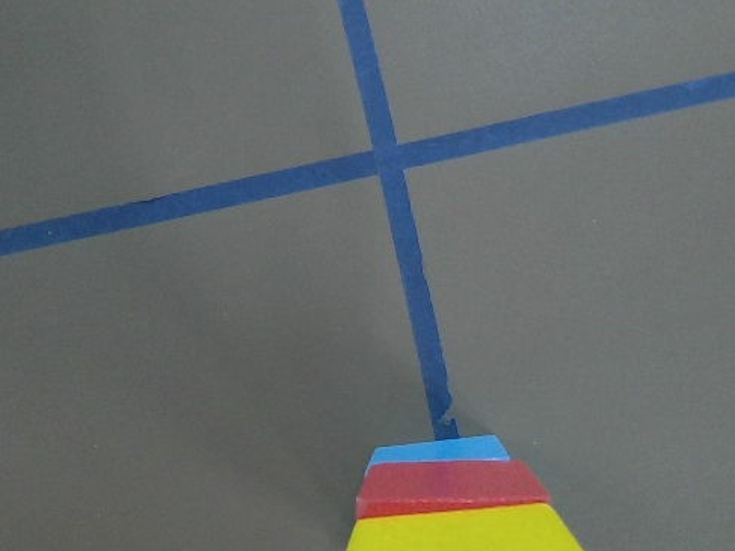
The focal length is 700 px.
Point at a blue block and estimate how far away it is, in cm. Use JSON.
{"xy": [477, 447], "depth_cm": 25.2}
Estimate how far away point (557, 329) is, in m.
0.277
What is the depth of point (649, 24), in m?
0.279
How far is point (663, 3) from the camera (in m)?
0.279
